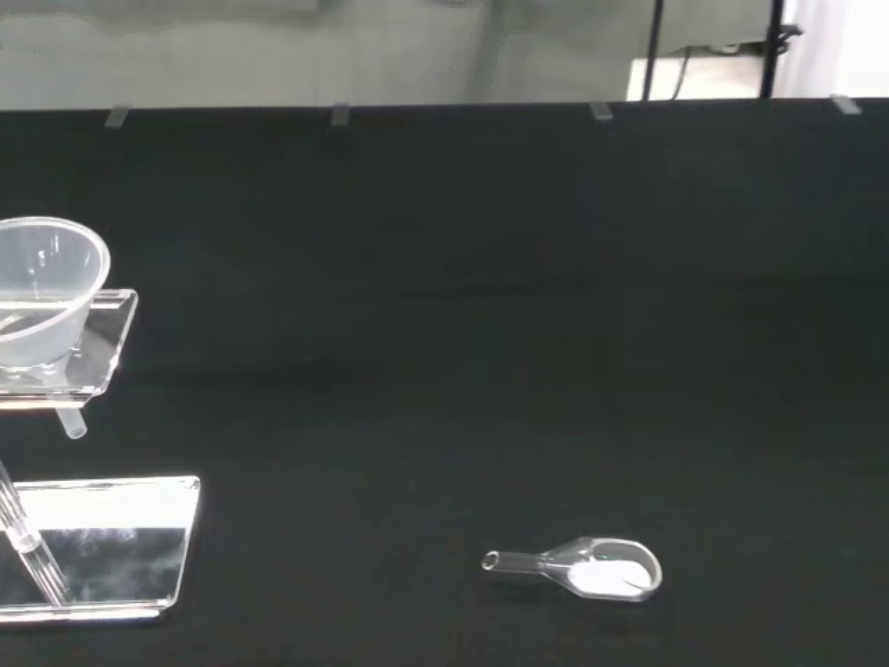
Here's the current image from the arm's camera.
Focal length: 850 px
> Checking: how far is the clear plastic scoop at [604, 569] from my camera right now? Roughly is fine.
20 in
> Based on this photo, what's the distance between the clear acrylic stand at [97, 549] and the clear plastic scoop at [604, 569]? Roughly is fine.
12 in
